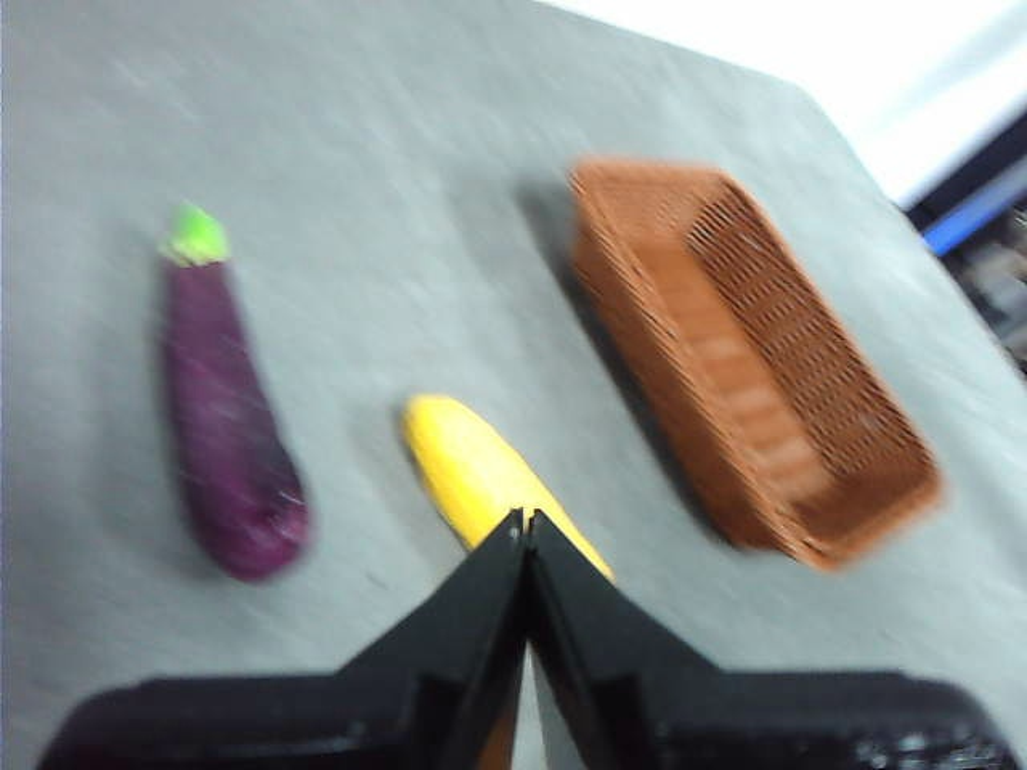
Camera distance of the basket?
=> 51.1cm
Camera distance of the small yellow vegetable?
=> 33.1cm
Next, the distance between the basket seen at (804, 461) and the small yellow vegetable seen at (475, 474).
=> 28.2cm
